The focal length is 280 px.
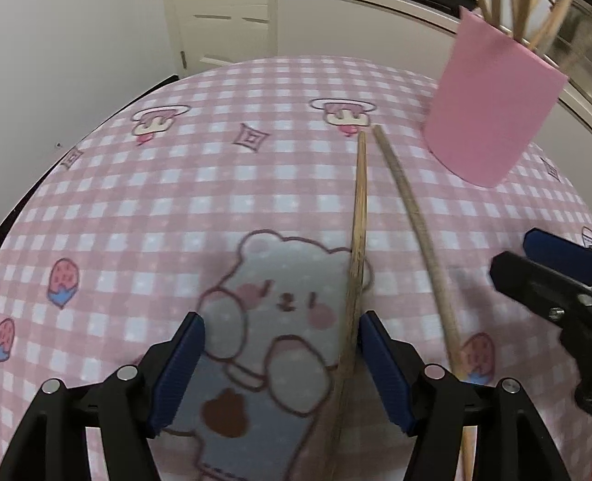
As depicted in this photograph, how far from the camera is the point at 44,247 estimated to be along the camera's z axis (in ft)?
0.433

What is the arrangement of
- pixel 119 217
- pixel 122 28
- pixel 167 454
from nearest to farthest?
pixel 167 454 → pixel 119 217 → pixel 122 28

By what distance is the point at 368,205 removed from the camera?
0.158m

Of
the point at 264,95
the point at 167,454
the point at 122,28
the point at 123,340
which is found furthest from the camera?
the point at 122,28

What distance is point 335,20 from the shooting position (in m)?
0.356

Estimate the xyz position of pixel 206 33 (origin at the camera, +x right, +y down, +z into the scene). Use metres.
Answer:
(-0.411, -0.986, 1.040)

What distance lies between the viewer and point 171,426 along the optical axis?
94 millimetres

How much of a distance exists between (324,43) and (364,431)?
1.692ft

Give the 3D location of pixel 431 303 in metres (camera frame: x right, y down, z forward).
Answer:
(0.068, 0.031, 0.129)

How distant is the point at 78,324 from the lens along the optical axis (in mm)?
111

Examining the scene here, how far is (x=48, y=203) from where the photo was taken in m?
0.150

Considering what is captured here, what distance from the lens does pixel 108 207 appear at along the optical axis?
15.0 centimetres

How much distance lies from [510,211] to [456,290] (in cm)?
9.4

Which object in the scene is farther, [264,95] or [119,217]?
[264,95]

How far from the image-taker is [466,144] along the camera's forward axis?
0.158 m

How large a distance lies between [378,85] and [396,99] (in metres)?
0.026

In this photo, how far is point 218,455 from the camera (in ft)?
0.294

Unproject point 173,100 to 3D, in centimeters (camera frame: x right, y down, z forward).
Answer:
(-10.5, -12.4, 21.1)

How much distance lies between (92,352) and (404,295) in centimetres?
15.7

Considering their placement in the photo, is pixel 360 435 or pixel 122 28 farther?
pixel 122 28

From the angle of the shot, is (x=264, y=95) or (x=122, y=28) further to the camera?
(x=122, y=28)

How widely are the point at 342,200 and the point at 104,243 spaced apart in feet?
0.457

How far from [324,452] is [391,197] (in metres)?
0.140
